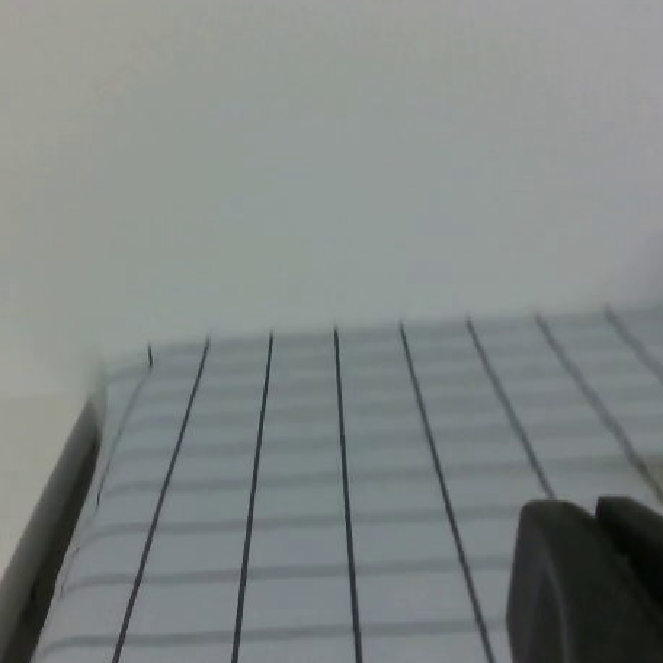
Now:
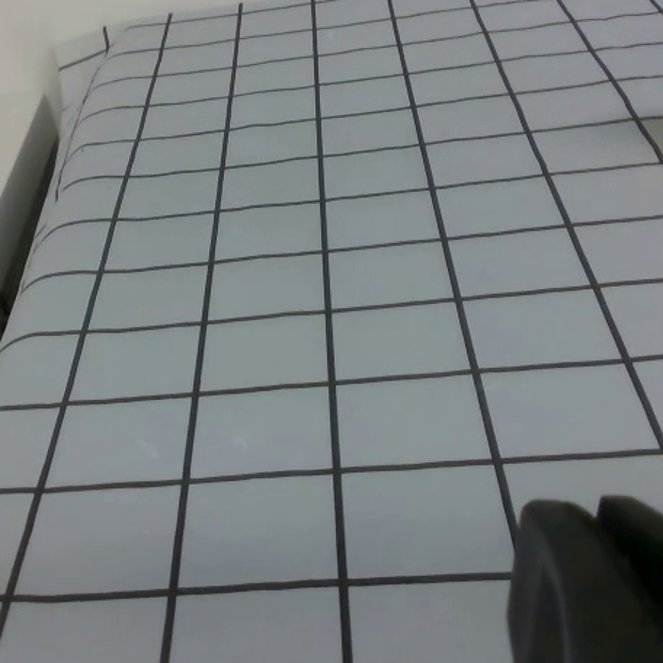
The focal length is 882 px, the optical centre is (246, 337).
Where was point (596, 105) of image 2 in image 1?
[597, 446]
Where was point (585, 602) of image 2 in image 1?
on the gripper
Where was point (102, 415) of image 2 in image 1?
out of view
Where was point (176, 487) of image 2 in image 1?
out of view
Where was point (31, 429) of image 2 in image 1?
out of view
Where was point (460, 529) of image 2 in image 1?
out of view
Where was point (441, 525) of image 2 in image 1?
out of view
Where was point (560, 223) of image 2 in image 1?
hidden
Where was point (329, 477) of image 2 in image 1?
out of view
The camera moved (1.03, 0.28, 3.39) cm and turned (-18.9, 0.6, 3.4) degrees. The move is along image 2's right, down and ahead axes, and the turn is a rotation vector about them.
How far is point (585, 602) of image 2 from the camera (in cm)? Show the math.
In image 1: it moves with the camera, so can't triangulate
Depth ≈ 8.7 cm
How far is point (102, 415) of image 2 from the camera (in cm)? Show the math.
In image 1: out of view, so can't triangulate
Depth ≈ 29.8 cm
